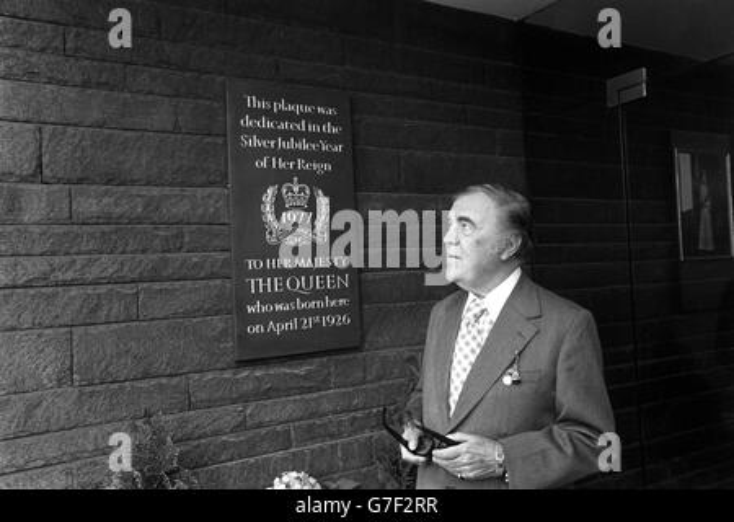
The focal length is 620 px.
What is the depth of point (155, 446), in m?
2.07
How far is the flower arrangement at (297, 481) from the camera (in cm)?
230.9
